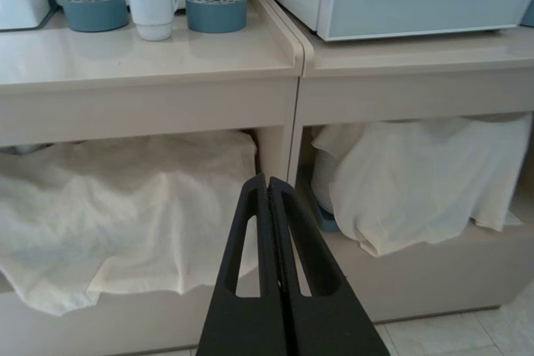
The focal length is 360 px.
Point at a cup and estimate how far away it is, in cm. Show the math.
Location: (158, 30)
Endpoints: (132, 20), (173, 20)
Size in the image = 173 - 132 = 41 px
Real size ≈ 6.9 cm
Depth = focal length · real size / size in the image = 360 · 6.9 / 41 = 60.6 cm
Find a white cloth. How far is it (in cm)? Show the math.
Location: (426, 174)
Endpoints: (330, 193), (517, 177)
Size in the image = √((517 - 330)² + (193 - 177)²) = 188 px
Real size ≈ 46.8 cm
Depth = focal length · real size / size in the image = 360 · 46.8 / 188 = 89.6 cm
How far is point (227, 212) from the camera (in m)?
0.84
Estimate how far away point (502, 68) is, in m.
0.60
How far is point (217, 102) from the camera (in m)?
0.57
